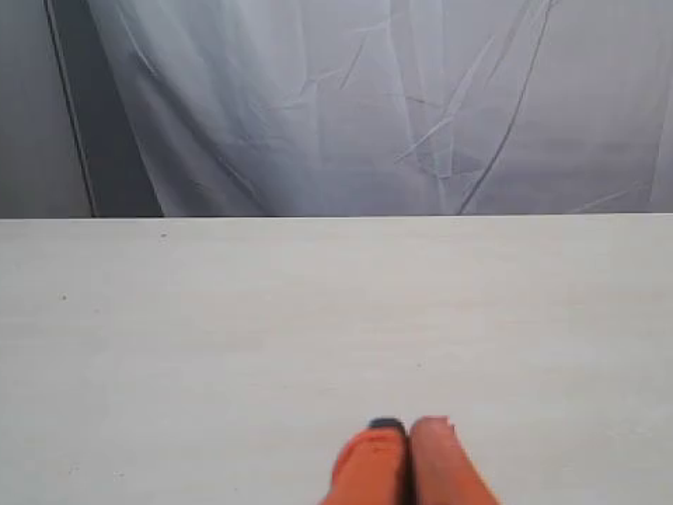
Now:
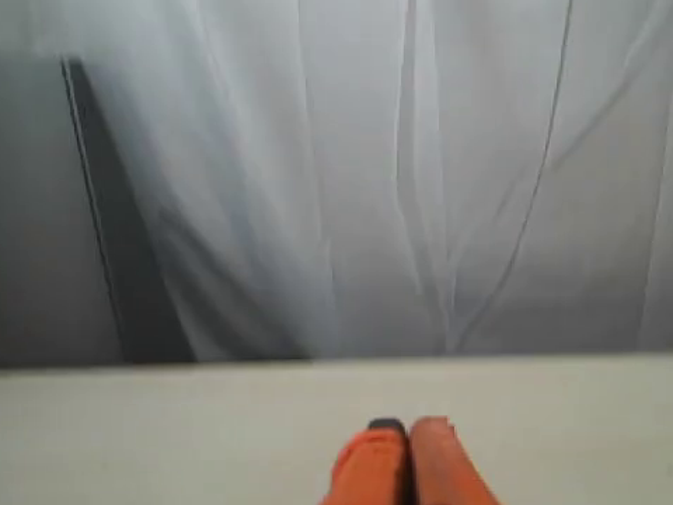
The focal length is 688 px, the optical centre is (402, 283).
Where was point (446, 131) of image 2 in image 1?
out of view
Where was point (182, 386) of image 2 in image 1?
[149, 222]
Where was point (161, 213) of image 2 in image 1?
[129, 53]
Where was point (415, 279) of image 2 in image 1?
[408, 135]
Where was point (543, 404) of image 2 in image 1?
[544, 249]
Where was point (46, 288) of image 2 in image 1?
[4, 135]
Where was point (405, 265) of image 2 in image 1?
[398, 118]
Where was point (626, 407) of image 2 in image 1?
[633, 253]
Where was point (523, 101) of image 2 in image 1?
out of view
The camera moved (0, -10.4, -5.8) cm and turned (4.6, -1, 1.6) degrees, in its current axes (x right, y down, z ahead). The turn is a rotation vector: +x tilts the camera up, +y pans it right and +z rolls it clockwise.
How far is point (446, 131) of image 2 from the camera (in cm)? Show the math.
Same point in image 1: out of view, so can't triangulate
Depth by eye ≈ 78.8 cm
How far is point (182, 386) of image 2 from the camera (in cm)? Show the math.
Same point in image 1: (149, 222)
Lens distortion: small
With the camera's turn undone = (149, 222) rotated by (-4.6, 1, -1.6) degrees = (163, 284)
Shift in y = 284 - 386 = -102 px
Pixels from centre = 284 - 283 = 1 px
Depth = (focal length × move down - pixels from centre × move ahead) / shift = (688 × (-10.4) - 1 × (-5.8)) / (-102) = (-7155.2 - (-5.8)) / (-102) = -7149.4 / (-102) = 70.1 cm
